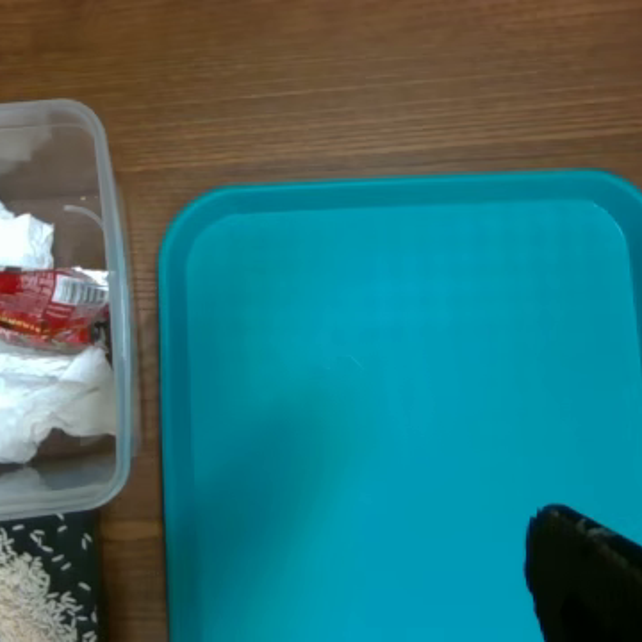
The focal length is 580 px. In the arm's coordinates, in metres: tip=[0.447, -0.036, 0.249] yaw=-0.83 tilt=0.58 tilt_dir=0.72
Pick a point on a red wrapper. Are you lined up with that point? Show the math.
Red wrapper: pixel (40, 309)
Spot straight below the gripper: (245, 430)
Error right in the image ≈ -0.115 m
Error up in the image ≈ 0.067 m
Image right, in the arm's axes = (cos(yaw), sin(yaw)) = (cos(-0.83), sin(-0.83)) = (0.675, -0.738)
Image up, in the arm's axes = (-sin(yaw), cos(yaw)) = (0.738, 0.675)
Move = error right × image right + error up × image up = -0.115 × (0.675, -0.738) + 0.067 × (0.738, 0.675) = (-0.028, 0.130) m
Target = tip + move = (0.447, -0.036) + (-0.028, 0.130) = (0.419, 0.094) m
Distance to move = √((-0.028)² + 0.130²) = 0.133 m
Lined up (within 0.02 m)? 0.133 ≥ 0.02, so no
